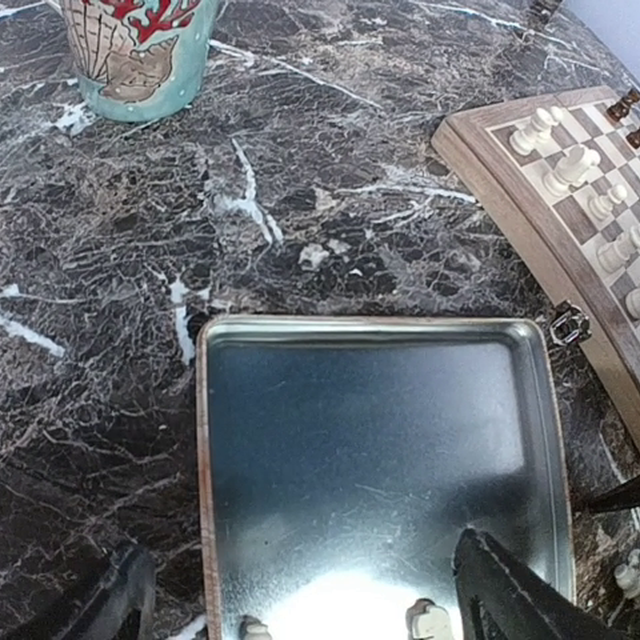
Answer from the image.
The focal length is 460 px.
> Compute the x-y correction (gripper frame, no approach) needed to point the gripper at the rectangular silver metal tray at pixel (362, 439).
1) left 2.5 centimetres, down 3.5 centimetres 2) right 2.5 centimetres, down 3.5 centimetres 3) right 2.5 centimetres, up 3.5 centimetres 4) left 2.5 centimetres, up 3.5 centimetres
2)
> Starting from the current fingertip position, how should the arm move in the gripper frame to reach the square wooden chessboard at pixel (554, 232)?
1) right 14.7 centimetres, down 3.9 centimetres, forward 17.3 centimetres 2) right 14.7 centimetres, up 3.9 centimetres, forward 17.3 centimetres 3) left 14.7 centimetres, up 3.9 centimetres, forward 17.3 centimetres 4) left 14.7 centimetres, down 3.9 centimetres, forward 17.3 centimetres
2)
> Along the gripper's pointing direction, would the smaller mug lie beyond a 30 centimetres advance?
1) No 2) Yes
1)
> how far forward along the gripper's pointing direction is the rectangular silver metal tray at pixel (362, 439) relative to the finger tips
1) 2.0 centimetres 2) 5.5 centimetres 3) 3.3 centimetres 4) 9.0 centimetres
4)
